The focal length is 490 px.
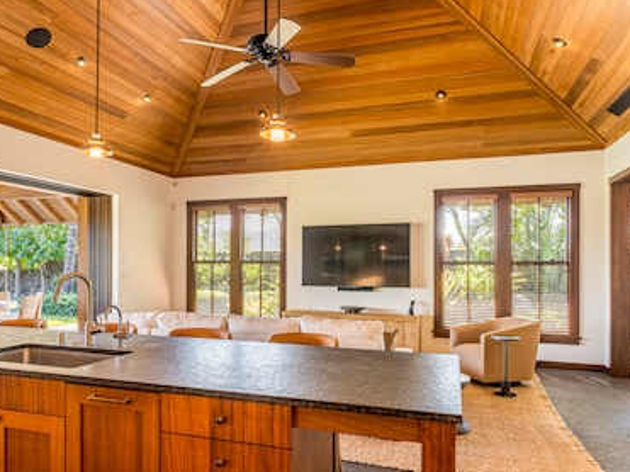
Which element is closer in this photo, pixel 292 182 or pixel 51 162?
pixel 51 162

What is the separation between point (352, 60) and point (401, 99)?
2841mm

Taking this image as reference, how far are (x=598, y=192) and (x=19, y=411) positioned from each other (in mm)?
6961

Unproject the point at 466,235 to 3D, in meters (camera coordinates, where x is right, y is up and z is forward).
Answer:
(2.11, -0.02, 7.11)

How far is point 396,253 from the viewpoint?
7150 millimetres

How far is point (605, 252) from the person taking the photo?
6561 mm

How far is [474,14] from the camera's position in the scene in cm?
549

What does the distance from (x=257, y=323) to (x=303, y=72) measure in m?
3.57

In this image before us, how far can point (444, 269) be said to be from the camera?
712cm

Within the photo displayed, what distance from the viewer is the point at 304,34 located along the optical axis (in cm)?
603

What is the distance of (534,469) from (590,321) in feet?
12.9

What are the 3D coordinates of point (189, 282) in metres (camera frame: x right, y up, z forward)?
(-2.21, -0.83, 8.25)

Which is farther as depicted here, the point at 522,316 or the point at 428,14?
the point at 522,316

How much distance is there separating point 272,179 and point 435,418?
6633 millimetres

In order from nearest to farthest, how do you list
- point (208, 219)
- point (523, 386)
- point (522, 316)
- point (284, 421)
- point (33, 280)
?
point (284, 421) → point (523, 386) → point (522, 316) → point (208, 219) → point (33, 280)

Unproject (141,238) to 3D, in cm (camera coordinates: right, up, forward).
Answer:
(-278, -5, 754)

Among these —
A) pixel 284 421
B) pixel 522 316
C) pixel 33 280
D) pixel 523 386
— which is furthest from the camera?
pixel 33 280

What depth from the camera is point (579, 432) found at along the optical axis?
4.13 meters

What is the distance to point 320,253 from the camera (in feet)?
24.5

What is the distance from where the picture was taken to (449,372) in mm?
2192

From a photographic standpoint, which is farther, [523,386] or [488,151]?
[488,151]

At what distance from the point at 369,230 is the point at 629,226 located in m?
3.18

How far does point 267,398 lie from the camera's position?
167 cm
